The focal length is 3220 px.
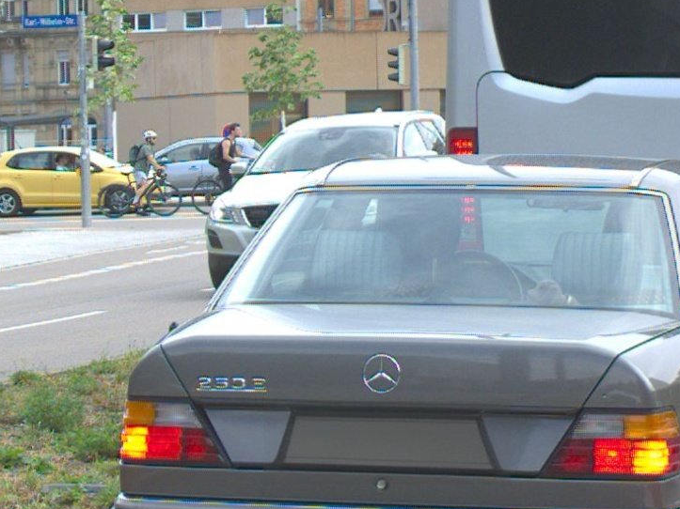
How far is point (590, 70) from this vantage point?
14440mm

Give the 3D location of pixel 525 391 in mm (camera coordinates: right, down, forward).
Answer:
(472, 345, 8229)

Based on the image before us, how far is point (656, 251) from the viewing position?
9536 millimetres

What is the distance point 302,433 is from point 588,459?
0.77 metres

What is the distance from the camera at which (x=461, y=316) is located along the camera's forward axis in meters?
9.10

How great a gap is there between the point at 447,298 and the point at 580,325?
1738mm

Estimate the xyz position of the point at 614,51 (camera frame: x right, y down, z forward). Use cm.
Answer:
(122, -90, 1440)

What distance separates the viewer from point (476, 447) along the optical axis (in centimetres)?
834

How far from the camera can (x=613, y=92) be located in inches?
564

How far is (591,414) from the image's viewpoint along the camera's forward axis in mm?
8199

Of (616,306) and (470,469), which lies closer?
(470,469)

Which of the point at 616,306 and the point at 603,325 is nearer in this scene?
the point at 603,325

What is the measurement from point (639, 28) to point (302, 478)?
6.33 m

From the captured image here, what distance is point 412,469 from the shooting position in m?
8.37

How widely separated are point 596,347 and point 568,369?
11 cm

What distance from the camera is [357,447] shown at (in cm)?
835

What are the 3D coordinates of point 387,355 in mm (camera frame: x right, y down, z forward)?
(122, 259, 8374)

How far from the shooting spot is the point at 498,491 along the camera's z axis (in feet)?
27.1

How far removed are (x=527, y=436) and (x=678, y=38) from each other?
20.7ft

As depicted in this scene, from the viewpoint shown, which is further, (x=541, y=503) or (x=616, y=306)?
(x=616, y=306)

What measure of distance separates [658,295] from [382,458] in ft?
4.25
